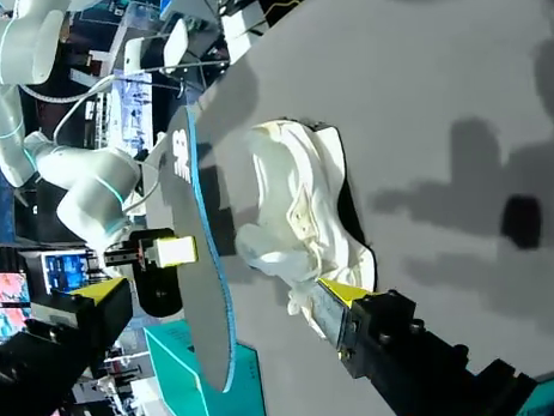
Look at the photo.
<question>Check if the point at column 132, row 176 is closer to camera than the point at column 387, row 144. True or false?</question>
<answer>false</answer>
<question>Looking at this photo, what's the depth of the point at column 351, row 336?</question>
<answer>~8.1 centimetres</answer>
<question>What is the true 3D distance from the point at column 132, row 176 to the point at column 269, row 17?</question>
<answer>~70.2 centimetres</answer>
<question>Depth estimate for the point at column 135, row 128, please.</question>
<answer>~208.3 centimetres</answer>
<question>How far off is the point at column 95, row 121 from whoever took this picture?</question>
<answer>~192.7 centimetres</answer>
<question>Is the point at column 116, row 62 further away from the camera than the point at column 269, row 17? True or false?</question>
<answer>true</answer>
